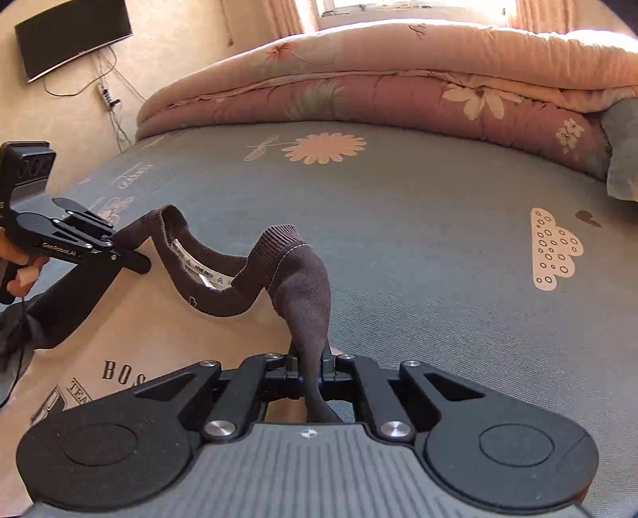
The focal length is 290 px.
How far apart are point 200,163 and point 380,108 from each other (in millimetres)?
384

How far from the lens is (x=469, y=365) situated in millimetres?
178

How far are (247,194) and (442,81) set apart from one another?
0.417 metres

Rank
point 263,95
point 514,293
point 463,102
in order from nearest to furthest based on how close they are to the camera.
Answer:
1. point 514,293
2. point 463,102
3. point 263,95

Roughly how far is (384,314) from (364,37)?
0.536m

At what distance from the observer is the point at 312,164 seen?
0.444 metres

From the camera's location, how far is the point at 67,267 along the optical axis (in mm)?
401

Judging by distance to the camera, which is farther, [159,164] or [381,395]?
[159,164]

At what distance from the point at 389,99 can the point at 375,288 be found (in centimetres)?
42.9

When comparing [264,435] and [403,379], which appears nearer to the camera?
[264,435]

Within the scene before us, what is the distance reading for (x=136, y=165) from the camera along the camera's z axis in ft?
2.407

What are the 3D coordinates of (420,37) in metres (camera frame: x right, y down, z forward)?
(0.200, -0.425, 0.377)

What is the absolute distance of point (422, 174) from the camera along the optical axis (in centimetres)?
36.8

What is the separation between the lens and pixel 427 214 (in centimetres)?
30.2

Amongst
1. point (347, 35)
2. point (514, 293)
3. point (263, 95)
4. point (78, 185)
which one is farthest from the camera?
point (78, 185)

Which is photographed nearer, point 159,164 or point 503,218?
point 503,218

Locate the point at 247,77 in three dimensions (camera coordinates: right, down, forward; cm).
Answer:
(-16.3, -51.7, 64.8)

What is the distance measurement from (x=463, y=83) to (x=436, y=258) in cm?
40.7

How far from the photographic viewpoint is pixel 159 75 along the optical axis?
58.57 inches

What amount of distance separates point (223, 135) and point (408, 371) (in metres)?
0.771

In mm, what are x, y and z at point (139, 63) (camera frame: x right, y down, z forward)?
(-1105, -1374, 1329)

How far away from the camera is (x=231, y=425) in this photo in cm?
5.7

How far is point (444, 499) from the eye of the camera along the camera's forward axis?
3.6 cm
